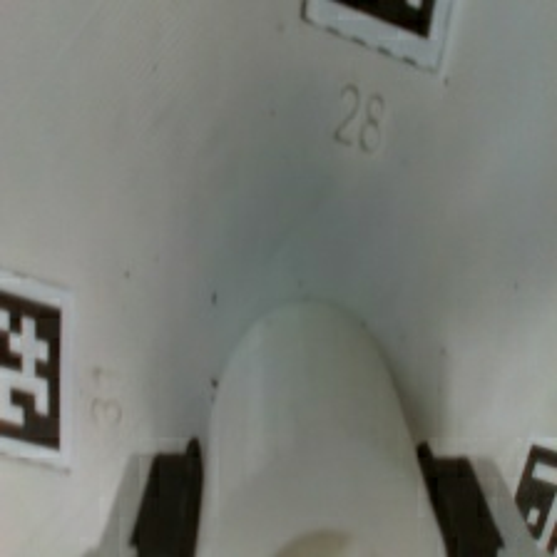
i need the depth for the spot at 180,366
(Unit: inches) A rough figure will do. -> 4
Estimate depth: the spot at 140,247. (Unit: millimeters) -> 95
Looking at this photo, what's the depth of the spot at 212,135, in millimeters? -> 90
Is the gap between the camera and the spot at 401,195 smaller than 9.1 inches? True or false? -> True.
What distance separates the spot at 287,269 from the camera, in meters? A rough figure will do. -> 0.08
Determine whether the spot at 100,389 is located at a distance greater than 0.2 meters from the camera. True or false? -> False.
